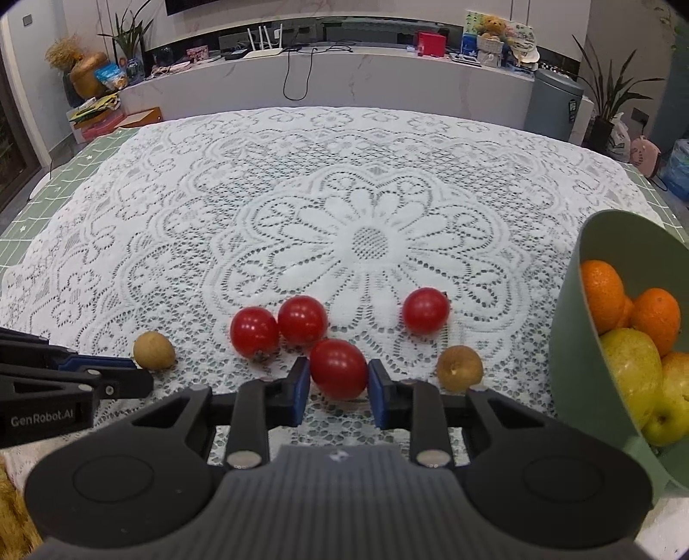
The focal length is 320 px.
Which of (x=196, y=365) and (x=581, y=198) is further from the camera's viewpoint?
(x=581, y=198)

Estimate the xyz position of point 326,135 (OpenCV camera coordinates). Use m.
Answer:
(-0.017, -0.201, 0.386)

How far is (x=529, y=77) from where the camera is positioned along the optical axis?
1.160m

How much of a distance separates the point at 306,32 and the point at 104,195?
1646mm

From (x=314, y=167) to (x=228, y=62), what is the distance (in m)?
1.550

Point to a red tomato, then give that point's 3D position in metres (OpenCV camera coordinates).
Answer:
(339, 368), at (0.000, 0.034, 0.138)

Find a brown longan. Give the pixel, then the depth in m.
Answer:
(458, 368), 0.163 m

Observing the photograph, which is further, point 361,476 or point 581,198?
point 581,198

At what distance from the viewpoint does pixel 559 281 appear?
0.731ft

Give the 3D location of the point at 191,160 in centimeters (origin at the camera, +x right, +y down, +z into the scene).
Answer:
(-19.2, -16.9, 36.6)

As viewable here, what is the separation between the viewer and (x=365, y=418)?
0.551ft

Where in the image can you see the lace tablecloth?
[267,216]

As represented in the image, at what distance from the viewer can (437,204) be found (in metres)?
0.285

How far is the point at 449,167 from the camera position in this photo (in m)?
0.330

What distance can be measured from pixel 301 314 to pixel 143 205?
0.852 ft

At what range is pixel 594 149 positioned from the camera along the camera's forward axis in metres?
1.316

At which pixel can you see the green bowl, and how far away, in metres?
[573, 328], 0.123 metres

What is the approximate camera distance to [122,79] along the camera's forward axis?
1.382 meters

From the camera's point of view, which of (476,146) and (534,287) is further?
(476,146)

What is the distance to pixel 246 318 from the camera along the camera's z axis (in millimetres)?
183

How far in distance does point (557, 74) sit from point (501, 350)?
5.384 feet
